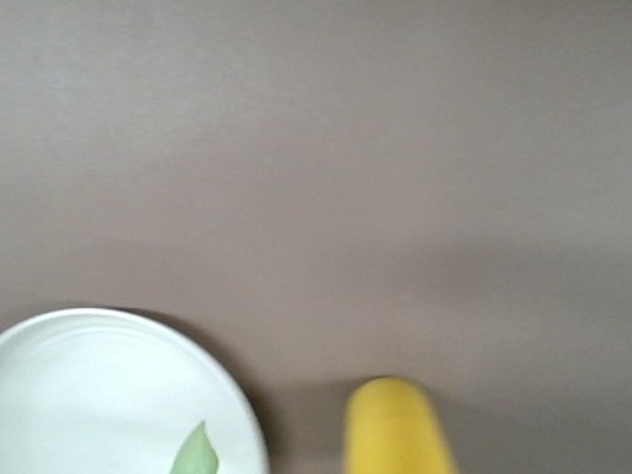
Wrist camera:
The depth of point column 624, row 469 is 37.9 centimetres.
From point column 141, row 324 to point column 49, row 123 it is 13.1 centimetres.
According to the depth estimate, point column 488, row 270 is 36.9 centimetres from the camera.
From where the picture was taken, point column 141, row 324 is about 36.1 centimetres away.
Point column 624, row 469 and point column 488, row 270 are 14.0 centimetres apart.
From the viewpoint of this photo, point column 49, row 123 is 37.3 centimetres away.
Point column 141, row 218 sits 37.7 centimetres from the camera.
